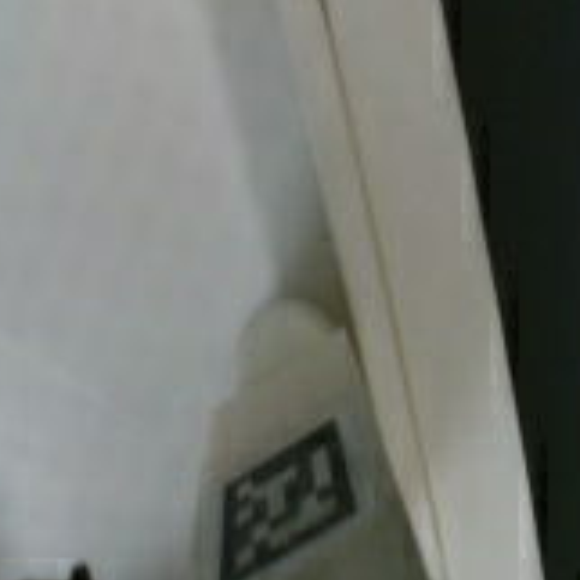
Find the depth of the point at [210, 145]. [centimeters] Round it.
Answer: 14
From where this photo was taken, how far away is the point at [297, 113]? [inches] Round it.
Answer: 5
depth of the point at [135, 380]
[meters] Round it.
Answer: 0.14
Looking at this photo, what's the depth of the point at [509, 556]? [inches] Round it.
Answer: 5
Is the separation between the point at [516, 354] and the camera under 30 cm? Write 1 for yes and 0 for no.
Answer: 1
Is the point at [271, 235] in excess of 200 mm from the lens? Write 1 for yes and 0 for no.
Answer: 0
